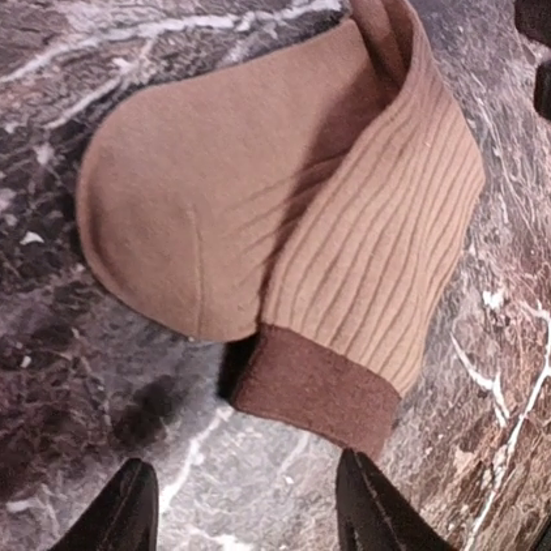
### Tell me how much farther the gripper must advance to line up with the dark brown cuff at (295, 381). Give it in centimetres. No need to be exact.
5

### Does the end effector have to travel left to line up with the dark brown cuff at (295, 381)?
no

